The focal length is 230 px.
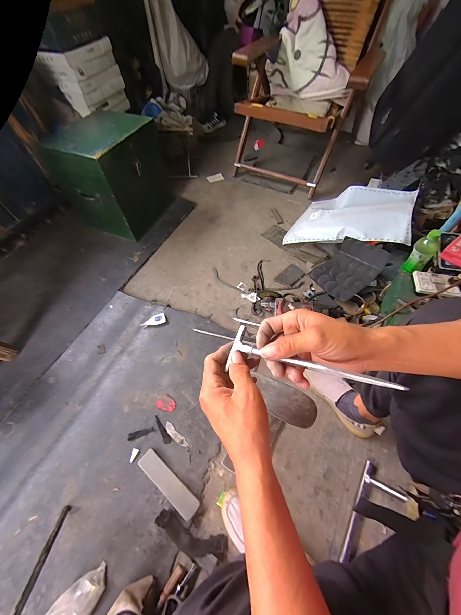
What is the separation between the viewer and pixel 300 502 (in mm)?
572

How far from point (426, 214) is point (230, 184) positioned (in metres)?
0.864

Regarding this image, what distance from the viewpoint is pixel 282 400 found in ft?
1.252

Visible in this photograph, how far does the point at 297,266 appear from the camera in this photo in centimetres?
99.4

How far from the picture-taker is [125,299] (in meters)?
0.899

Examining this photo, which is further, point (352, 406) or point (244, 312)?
point (244, 312)

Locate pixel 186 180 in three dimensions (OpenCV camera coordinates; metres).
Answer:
(-0.236, -0.674, 1.238)

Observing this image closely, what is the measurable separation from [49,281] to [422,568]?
119.1cm

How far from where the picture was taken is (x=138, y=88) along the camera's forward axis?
3.720 ft

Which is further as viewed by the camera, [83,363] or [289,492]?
[83,363]

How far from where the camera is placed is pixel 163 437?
0.645m

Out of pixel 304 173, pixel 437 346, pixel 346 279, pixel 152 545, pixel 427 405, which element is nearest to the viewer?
pixel 437 346

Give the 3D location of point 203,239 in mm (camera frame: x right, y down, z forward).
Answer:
(-127, -316, 1087)

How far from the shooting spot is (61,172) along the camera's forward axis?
2.702 ft

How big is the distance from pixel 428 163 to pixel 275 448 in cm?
115.8

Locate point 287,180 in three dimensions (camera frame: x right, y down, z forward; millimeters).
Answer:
(294, -651, 1192)

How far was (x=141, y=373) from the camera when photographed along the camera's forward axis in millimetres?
749

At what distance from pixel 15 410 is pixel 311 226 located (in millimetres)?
1197

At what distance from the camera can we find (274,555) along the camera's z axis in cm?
20.0

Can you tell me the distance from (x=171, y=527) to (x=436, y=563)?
503 millimetres

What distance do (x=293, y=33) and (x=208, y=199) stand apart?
0.665m

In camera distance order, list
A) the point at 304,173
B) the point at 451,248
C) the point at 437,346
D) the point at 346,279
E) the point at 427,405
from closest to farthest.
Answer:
the point at 437,346 < the point at 427,405 < the point at 451,248 < the point at 346,279 < the point at 304,173

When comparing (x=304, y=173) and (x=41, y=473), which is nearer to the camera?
(x=41, y=473)
